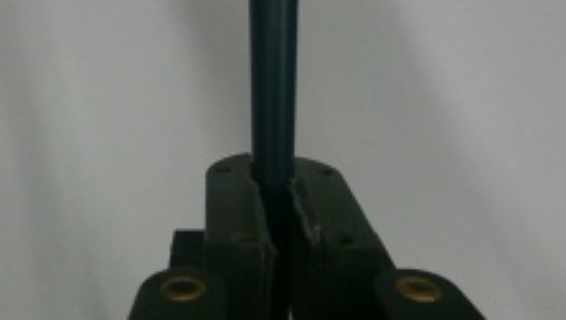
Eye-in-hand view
> From this vantage point, how far off is point [498, 196]?
about 8.1 inches
> What's the depth of point [491, 242] in this frame?
about 7.7 inches
> i need the depth for point [359, 107]
about 7.9 inches
> Please tell me the depth of point [478, 62] as seen from the camera.
about 9.1 inches
